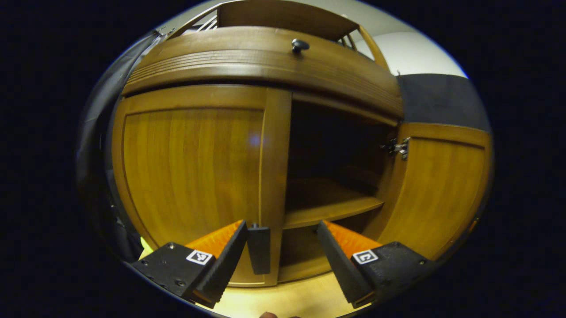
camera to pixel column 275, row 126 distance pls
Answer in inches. 6 in
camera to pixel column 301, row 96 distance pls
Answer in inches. 7 in
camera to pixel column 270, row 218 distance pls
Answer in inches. 7 in
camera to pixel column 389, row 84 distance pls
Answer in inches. 8 in
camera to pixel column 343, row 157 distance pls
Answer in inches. 18 in
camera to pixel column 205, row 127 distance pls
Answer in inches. 5 in
